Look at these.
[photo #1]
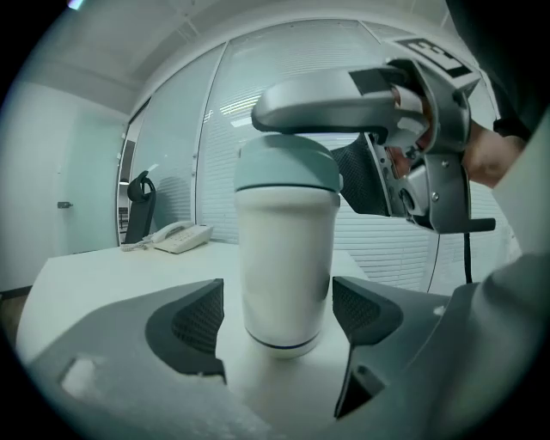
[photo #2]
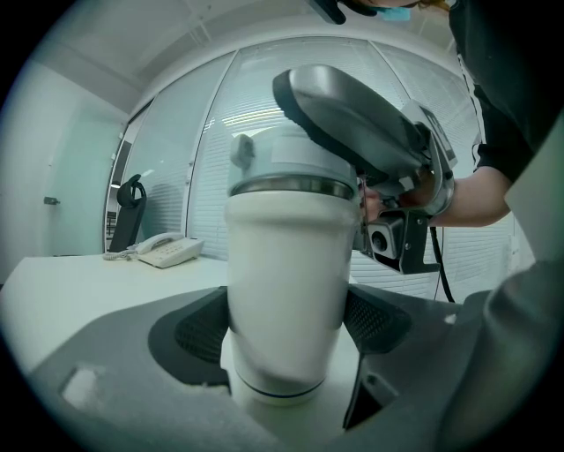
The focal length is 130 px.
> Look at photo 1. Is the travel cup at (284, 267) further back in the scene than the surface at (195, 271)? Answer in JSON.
{"estimate": false}
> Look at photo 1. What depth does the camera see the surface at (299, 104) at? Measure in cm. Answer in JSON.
{"estimate_cm": 6.6}
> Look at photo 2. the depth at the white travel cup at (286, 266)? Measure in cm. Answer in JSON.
{"estimate_cm": 5.2}
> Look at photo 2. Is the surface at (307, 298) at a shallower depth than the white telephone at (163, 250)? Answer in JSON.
{"estimate": true}
